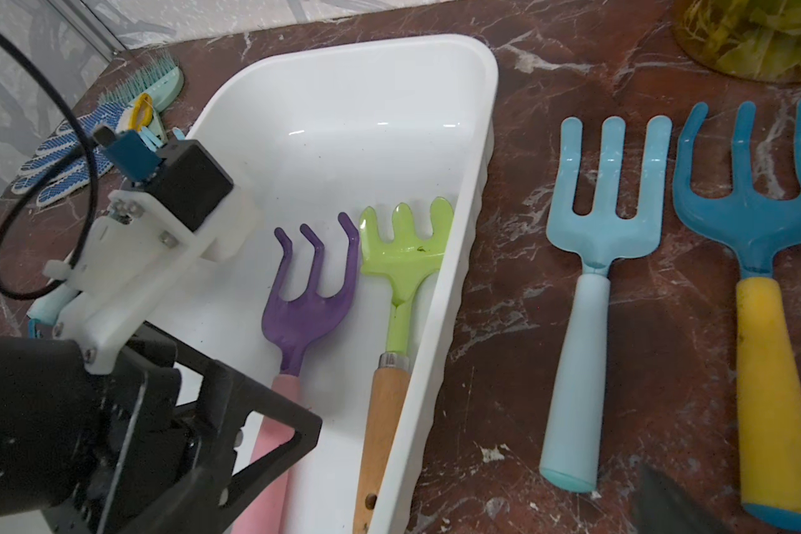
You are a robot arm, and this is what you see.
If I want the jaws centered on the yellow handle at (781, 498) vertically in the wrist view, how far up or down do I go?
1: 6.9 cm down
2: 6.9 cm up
1
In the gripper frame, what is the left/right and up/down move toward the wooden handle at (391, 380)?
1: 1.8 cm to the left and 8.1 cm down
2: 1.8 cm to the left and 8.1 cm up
1
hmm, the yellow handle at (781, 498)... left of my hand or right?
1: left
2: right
2
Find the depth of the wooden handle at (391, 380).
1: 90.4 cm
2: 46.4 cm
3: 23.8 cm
3
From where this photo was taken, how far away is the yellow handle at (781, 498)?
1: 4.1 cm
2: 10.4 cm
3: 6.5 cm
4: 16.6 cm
4
